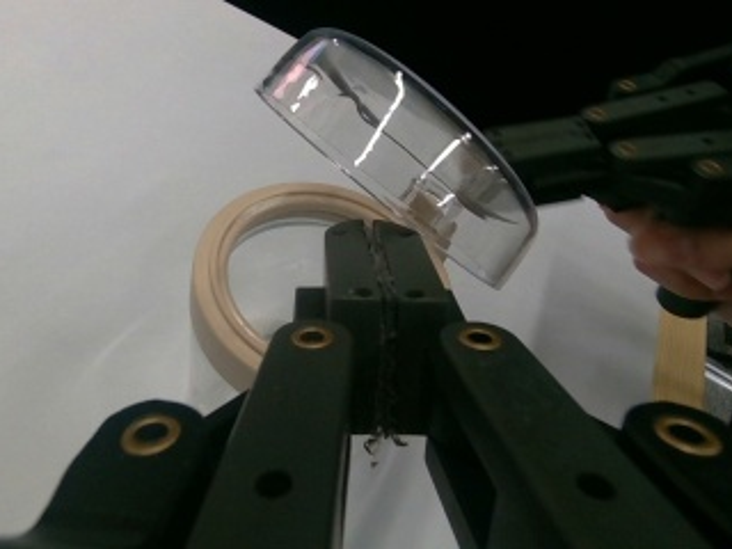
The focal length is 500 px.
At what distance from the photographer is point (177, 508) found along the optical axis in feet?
0.168

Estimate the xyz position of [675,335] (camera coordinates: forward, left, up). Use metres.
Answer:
(0.329, -0.198, -0.039)

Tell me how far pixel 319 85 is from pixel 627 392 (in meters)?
0.245

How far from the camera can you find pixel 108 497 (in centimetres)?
5.0

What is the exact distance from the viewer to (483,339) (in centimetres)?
8.1

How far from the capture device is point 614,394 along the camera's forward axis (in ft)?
0.915

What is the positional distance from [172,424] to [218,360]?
0.242ft

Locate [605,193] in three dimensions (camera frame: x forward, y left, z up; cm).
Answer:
(17.1, -8.0, 2.7)

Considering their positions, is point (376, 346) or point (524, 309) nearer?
point (376, 346)

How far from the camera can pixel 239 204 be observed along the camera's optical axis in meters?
0.156

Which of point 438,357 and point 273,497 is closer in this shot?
point 273,497

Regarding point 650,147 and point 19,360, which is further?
point 19,360

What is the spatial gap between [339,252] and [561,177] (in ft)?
0.316

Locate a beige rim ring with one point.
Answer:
[232, 284]

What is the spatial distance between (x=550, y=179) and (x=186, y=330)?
6.54 inches

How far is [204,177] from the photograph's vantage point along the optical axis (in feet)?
0.949

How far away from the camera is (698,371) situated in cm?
31.8

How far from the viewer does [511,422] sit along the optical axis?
0.202 ft
